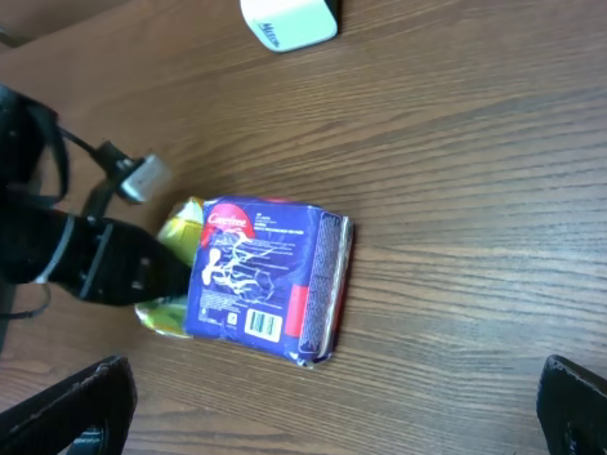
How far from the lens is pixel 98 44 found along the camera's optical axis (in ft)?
2.238

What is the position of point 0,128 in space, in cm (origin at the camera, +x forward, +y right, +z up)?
(28.8, -19.9, 6.5)

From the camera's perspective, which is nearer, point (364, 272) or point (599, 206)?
point (599, 206)

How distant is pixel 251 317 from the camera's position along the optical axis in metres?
0.331

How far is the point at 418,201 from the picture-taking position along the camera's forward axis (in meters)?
0.339

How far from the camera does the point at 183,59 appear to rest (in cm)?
55.3

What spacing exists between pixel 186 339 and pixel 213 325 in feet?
0.350

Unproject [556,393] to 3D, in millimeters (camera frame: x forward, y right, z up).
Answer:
(84, 53, -35)

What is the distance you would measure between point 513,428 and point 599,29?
0.295 m

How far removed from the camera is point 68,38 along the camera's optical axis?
2.435ft

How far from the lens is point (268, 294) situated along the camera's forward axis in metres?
0.326

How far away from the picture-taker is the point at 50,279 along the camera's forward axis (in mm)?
332

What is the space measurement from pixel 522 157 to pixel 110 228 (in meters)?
0.323

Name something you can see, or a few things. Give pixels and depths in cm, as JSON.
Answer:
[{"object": "purple packet", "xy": [263, 279], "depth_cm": 33.1}, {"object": "pouch", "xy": [178, 232], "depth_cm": 40.6}]

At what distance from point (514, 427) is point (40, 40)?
953 millimetres

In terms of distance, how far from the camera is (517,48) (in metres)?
0.322

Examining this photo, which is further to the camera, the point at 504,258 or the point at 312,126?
the point at 312,126

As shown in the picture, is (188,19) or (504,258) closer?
(504,258)
